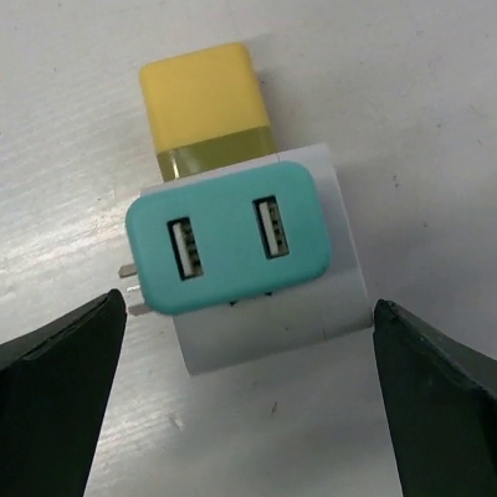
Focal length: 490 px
the yellow plug at (x=204, y=104) depth estimate (centimetres) = 17
the teal two-slot adapter at (x=240, y=235) distance (gripper tips) (centimetres) = 5
